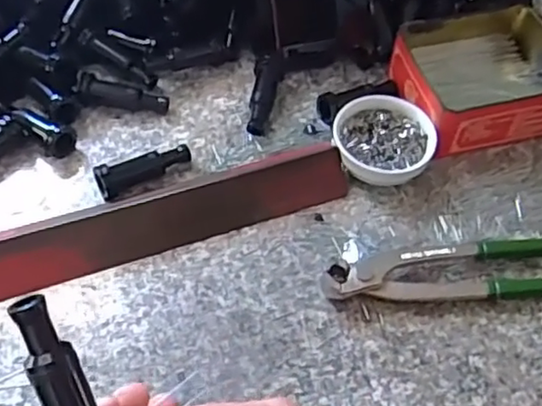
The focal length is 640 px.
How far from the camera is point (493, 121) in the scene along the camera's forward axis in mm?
462

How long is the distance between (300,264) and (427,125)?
0.470 feet

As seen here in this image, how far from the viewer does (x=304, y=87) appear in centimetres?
51.7

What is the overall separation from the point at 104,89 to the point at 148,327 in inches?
7.76

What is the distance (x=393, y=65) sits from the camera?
504mm

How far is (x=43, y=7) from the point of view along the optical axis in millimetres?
504

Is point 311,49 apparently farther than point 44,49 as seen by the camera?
Yes

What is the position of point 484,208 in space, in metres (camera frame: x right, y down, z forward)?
(0.153, 0.004, 0.450)

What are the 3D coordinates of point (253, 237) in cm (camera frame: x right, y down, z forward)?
(-1.1, 2.3, 43.0)

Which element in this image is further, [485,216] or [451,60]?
[451,60]

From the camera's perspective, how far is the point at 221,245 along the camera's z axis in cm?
42.5

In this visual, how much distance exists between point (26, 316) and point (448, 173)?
32.9 cm

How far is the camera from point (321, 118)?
493 millimetres

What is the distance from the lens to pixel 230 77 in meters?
0.521

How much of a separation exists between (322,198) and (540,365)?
0.178 metres

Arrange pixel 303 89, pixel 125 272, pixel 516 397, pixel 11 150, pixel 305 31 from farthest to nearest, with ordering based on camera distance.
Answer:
pixel 305 31, pixel 303 89, pixel 11 150, pixel 125 272, pixel 516 397

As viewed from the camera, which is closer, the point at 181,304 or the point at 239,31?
the point at 181,304

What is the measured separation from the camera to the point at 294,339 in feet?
1.271

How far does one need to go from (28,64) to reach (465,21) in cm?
34.7

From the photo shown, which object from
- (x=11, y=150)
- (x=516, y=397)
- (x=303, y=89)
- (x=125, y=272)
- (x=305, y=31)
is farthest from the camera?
(x=305, y=31)

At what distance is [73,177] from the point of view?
471 millimetres

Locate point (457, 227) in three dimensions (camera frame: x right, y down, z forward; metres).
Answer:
(0.131, 0.017, 0.441)

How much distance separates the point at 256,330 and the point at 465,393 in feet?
0.426
